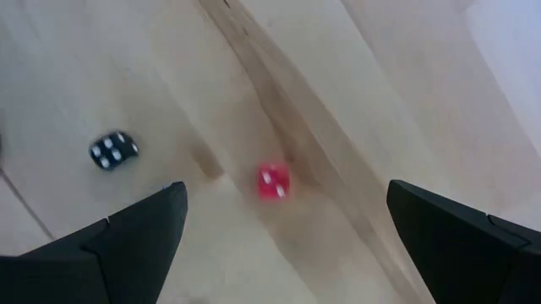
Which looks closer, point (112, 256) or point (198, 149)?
point (112, 256)

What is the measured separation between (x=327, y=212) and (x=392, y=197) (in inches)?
1.46

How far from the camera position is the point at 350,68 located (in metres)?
0.13

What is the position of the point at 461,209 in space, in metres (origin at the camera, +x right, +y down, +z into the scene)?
(0.056, 0.016, 0.078)

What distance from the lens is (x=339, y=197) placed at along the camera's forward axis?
135 millimetres

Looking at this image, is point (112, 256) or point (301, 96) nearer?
point (112, 256)

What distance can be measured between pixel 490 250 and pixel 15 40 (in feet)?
0.63

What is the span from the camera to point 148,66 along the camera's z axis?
0.13 metres

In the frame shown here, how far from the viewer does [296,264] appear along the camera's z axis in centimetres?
13.7

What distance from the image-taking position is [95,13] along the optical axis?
0.12m

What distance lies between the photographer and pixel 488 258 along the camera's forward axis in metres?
0.07

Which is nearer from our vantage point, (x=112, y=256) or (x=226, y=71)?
(x=112, y=256)

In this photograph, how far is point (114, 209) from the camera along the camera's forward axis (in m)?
0.13

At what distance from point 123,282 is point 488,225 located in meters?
0.09

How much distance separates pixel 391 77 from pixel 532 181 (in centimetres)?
9.1

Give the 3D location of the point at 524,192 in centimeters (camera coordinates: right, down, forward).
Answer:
(13.0, 2.0, 13.8)

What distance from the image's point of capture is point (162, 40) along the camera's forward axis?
126 millimetres

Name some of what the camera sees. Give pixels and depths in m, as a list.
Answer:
- tiny hard red die (272, 182): 0.128 m
